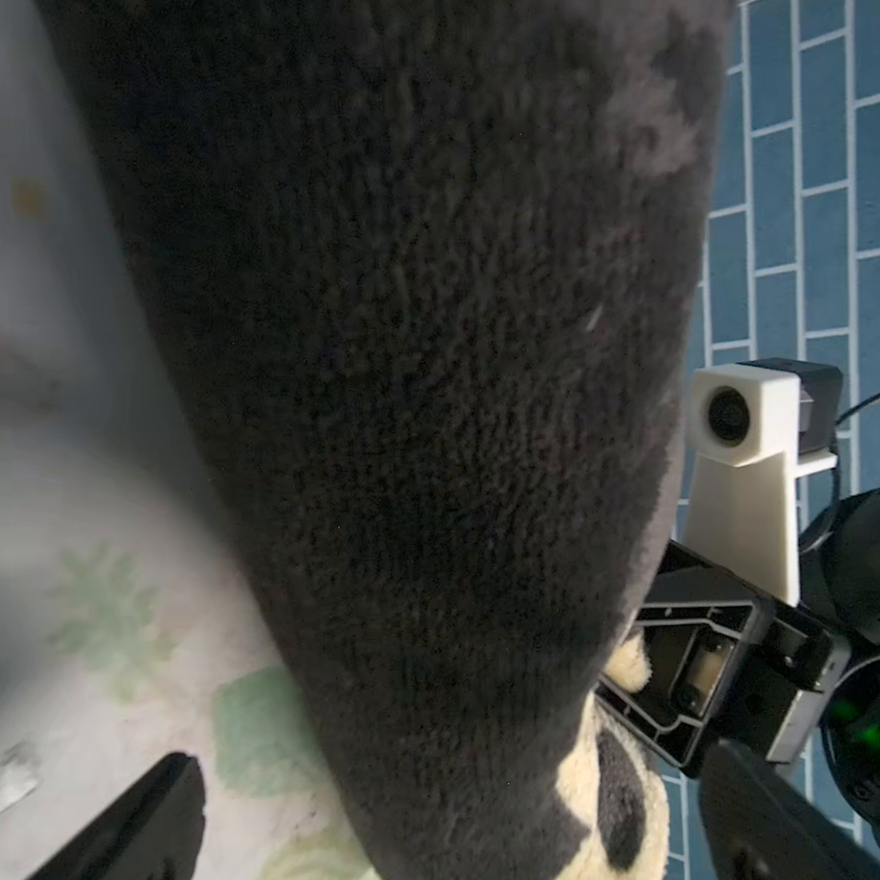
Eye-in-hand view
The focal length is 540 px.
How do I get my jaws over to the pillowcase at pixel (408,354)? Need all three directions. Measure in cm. 0.6 to the left, 6.8 up, 0.3 back
